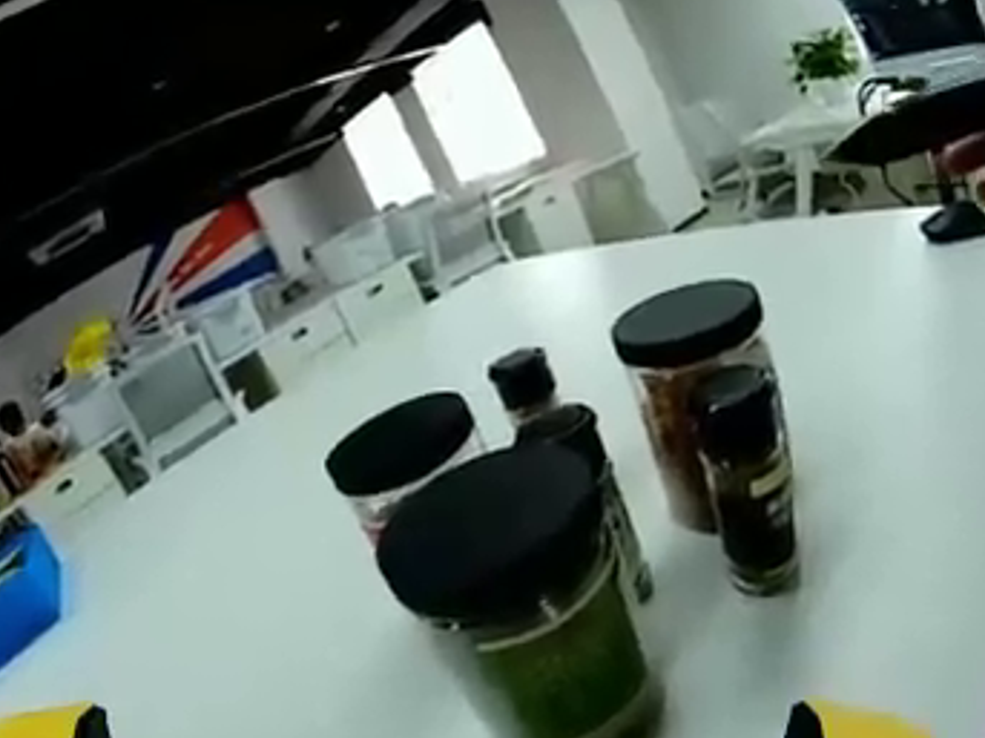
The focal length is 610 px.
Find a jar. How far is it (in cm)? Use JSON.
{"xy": [498, 555], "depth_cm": 18.7}
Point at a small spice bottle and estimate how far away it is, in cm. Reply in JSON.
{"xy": [748, 469], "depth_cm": 23.4}
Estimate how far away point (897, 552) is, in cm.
23.5
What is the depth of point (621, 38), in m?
3.68
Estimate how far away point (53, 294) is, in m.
5.51
